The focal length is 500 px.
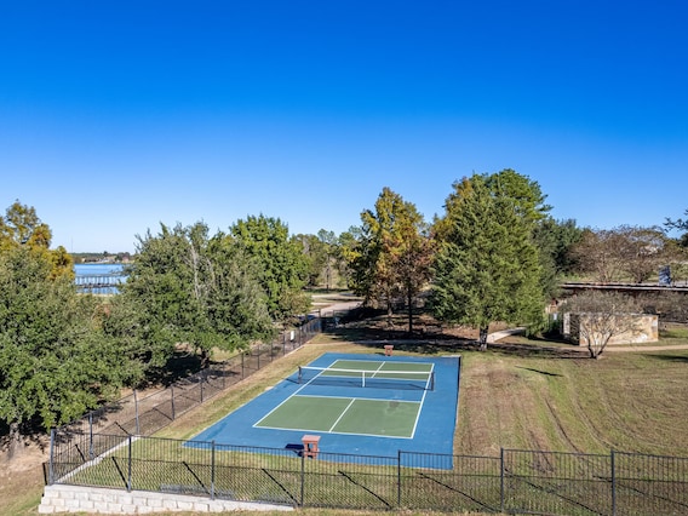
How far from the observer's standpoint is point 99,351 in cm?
1882

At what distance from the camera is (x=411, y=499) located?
13450mm

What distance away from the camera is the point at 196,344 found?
24702 millimetres

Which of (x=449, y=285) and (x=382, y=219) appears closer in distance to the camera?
(x=449, y=285)

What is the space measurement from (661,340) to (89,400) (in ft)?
118

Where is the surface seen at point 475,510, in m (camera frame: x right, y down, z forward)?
(3.31, 6.38, 12.84)

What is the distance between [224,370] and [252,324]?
527 cm

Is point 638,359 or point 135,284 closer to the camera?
point 135,284

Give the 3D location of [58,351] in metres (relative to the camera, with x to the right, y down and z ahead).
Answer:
(-10.18, 3.35, 17.63)

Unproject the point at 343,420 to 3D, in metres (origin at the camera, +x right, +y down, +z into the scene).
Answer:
(-0.03, 6.91, 21.34)

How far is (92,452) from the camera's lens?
54.4 feet

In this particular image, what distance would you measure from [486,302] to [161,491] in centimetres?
2335

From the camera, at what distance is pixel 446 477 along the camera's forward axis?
49.0 ft

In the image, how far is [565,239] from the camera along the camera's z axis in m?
63.0

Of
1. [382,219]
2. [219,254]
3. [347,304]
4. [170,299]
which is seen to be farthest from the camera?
[347,304]

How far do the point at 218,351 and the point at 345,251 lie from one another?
1411 cm

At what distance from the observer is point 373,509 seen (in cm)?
1299

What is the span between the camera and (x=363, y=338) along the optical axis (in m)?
42.0

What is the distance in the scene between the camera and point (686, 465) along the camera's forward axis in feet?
49.6

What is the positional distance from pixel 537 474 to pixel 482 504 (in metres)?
2.76

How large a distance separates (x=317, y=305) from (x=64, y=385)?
51396 mm

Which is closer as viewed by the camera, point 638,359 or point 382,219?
point 638,359

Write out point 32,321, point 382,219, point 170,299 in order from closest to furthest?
1. point 32,321
2. point 170,299
3. point 382,219
